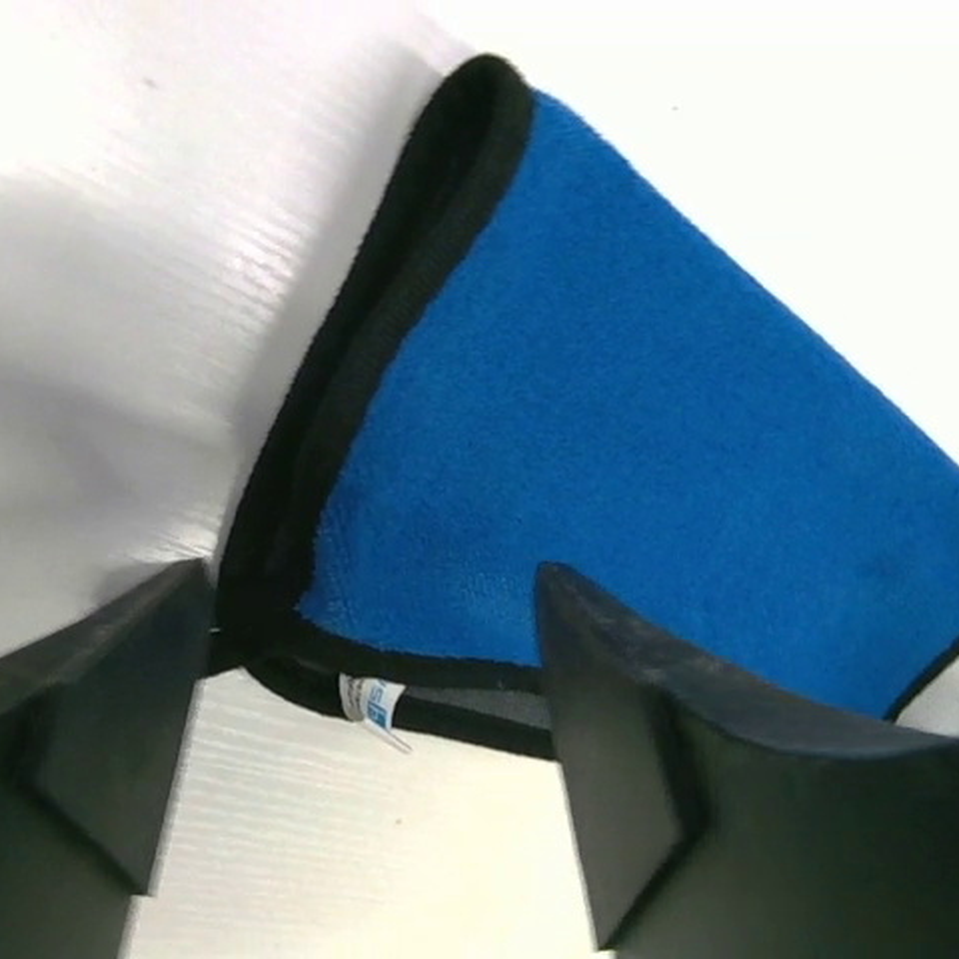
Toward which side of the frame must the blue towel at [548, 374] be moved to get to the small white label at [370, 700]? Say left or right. left
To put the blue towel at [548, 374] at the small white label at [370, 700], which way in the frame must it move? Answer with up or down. down
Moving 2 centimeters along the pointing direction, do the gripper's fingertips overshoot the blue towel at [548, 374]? no
